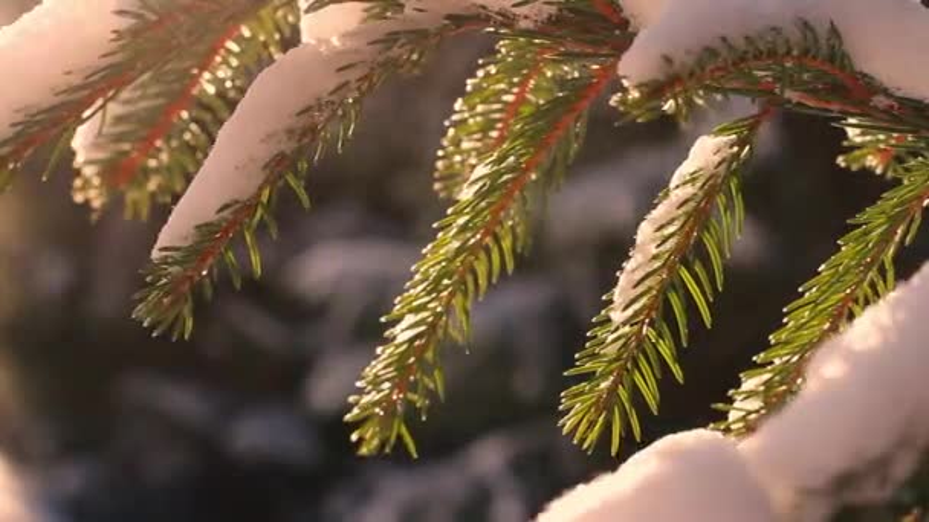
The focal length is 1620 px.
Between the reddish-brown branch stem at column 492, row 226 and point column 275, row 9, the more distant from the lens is the reddish-brown branch stem at column 492, row 226.
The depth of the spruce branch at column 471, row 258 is 15.9 inches.
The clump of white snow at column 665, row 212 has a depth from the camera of 16.1 inches.
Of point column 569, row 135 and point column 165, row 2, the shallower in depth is point column 165, row 2.
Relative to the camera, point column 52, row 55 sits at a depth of 13.1 inches.
